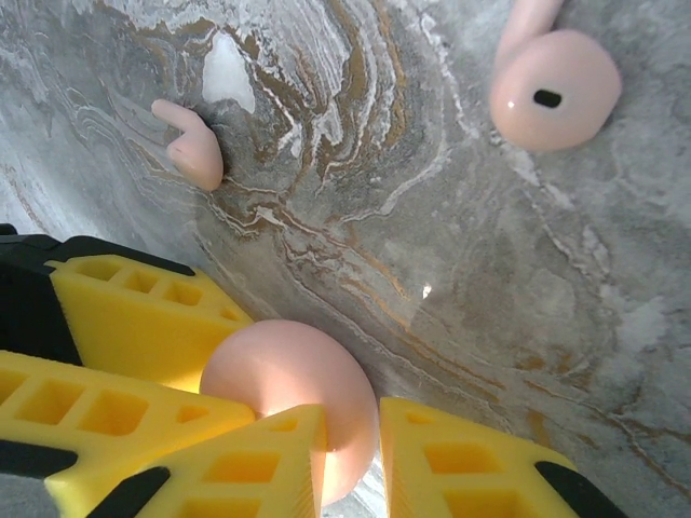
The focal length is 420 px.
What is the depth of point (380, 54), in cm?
8.0
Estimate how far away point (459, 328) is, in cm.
8.7
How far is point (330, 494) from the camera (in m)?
0.099
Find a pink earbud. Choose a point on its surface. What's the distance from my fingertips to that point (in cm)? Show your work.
Where the fingertips would meet: at (352, 418), depth: about 9.4 cm
Pink earbud: at (555, 94), depth: about 5.4 cm
Forward = object depth - fingertip depth = 5.4 - 9.4 = -4.0 cm
Right of the fingertips: about 2.6 cm
Down from the fingertips: about -5.7 cm
Distance = sqrt(forward^2 + right^2 + down^2) = sqrt((-4.0)^2 + 2.6^2 + (-5.7)^2) = 7.4 cm
